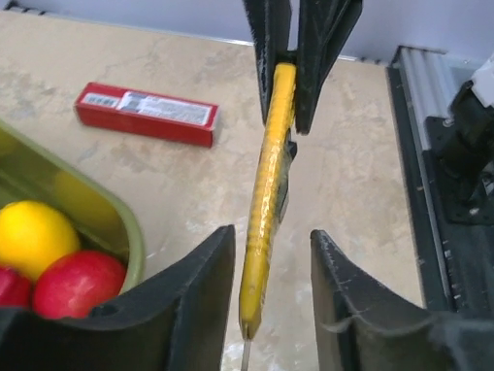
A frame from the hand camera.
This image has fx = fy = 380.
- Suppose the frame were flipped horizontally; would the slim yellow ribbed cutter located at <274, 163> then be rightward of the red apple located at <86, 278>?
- no
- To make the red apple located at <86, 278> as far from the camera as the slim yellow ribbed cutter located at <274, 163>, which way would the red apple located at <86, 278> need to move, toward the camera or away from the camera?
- toward the camera
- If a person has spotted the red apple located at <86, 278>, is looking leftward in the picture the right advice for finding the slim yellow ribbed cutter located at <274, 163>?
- no
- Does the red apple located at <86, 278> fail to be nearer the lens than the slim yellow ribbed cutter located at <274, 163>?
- yes
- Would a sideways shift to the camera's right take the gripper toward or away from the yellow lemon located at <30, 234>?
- away from
